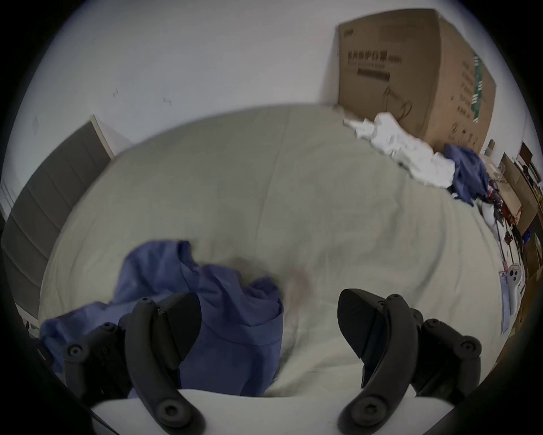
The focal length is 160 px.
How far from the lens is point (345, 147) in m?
0.333

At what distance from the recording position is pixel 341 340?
11.2 centimetres

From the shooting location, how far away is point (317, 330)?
12.2 centimetres

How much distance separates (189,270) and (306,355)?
0.495ft

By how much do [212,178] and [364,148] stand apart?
1.167 ft

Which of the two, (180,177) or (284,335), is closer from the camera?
(284,335)

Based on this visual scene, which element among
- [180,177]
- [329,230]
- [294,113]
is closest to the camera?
[329,230]

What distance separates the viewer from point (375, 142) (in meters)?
0.322

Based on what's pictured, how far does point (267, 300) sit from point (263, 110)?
2.337 feet

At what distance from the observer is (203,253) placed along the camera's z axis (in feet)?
0.602

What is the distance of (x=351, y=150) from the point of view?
0.320 meters

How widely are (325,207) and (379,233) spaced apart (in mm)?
84

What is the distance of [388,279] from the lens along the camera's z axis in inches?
5.57

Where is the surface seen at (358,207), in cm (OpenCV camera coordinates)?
(12.6, -1.5, 21.2)

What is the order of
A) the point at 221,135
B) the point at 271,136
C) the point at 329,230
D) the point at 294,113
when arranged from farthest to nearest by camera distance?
the point at 294,113
the point at 221,135
the point at 271,136
the point at 329,230

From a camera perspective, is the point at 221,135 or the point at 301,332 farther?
the point at 221,135

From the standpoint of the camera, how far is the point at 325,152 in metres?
0.315

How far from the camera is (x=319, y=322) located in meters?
0.127

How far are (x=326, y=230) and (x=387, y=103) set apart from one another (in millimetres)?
495

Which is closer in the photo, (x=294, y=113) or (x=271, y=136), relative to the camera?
(x=271, y=136)

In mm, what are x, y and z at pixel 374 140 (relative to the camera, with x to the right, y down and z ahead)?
(262, -198, 326)

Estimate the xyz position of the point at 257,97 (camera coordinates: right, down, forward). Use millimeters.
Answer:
(-72, -614, 676)

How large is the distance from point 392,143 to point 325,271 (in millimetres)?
357
